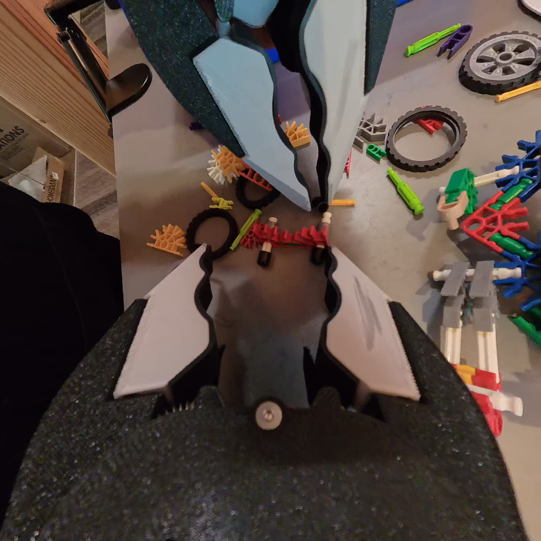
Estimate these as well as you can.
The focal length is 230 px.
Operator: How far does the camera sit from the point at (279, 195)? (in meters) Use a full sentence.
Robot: From the viewpoint of this photo, the point at (279, 195) is 0.179 m away.
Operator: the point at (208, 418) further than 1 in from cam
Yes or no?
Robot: Yes
